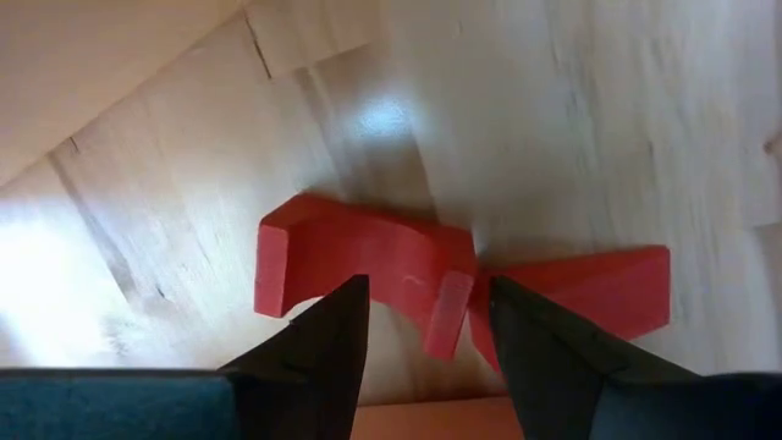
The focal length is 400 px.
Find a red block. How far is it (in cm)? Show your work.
Pixel: (330, 240)
Edges: (258, 246), (468, 298)
Size in the image = √((468 - 258)² + (298 - 246)²) = 216 px
Real size ≈ 5.7 cm
Depth = focal length · real size / size in the image = 400 · 5.7 / 216 = 10.6 cm
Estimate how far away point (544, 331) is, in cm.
7.1
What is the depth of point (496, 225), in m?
0.127
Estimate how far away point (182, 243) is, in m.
0.141
